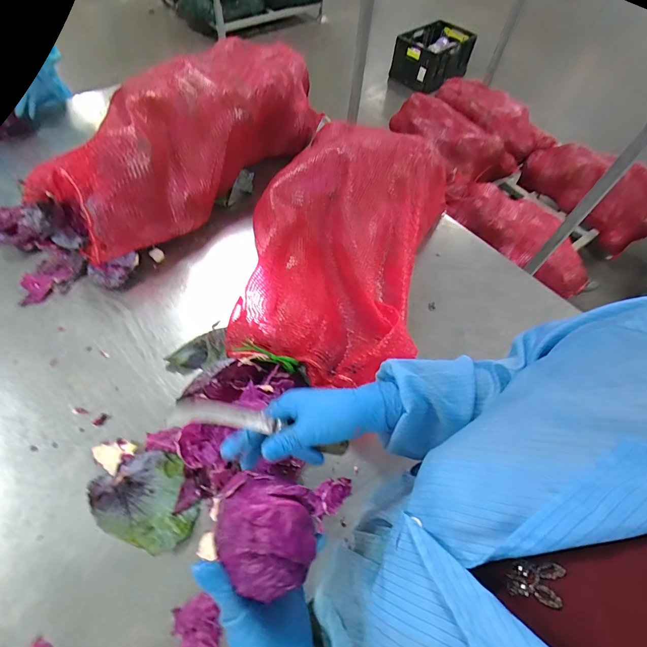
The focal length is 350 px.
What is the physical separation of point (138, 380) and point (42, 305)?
0.32 metres

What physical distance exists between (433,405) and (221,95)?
2.815 ft

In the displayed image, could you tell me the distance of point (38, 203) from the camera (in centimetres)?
89.4

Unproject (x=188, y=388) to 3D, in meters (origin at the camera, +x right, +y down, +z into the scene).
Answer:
(-0.243, 0.117, 0.637)

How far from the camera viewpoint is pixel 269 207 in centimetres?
75.5

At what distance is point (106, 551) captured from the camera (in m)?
0.56

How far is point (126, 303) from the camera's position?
80.2cm

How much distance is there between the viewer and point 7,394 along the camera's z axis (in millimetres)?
680

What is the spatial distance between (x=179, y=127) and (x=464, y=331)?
0.81 metres

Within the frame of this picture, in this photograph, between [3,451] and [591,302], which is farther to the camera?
[591,302]

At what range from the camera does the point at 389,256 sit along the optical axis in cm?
72.9

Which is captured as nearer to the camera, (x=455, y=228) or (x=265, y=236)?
(x=265, y=236)

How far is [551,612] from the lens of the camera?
174 millimetres

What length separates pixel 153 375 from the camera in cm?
71.2

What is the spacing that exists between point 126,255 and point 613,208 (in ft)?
7.76

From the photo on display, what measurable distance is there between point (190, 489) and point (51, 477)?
9.55 inches

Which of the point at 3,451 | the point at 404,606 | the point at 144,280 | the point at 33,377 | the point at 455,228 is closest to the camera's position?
the point at 404,606

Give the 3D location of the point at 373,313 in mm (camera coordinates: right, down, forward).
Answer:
(92, -19, 661)

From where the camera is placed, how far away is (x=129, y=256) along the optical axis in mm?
839

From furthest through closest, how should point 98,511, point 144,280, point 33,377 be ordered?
point 144,280
point 33,377
point 98,511

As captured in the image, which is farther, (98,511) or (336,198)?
(336,198)

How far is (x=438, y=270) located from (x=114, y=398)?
79.6 cm

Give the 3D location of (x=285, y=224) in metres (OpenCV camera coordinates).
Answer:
(-0.078, -0.204, 0.733)
